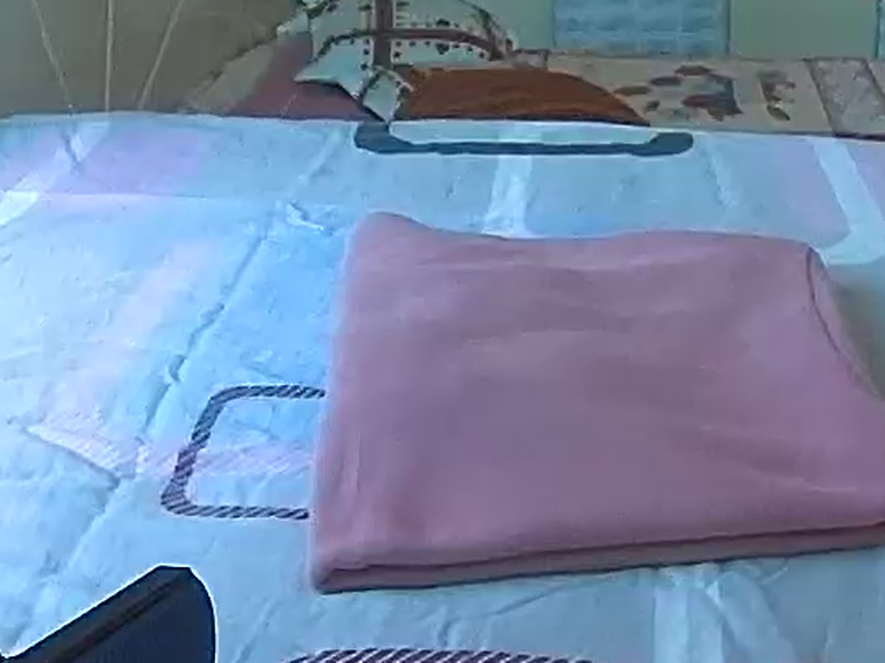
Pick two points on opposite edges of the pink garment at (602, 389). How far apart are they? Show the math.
True size ≈ 23.7 cm
Opposite edges: (326, 403), (866, 376)
Size in pixels = √((866 - 326)² + (403 - 376)²) = 541 px
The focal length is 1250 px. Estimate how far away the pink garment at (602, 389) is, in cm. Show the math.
Depth = focal length · true size / size in pixels = 1250 · 23.7 / 541 = 54.8 cm
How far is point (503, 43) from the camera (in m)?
2.052
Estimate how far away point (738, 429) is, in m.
0.528
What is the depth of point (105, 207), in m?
0.761
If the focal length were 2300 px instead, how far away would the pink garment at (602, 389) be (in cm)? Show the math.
Depth = focal length · true size / size in pixels = 2300 · 23.7 / 541 = 100.8 cm
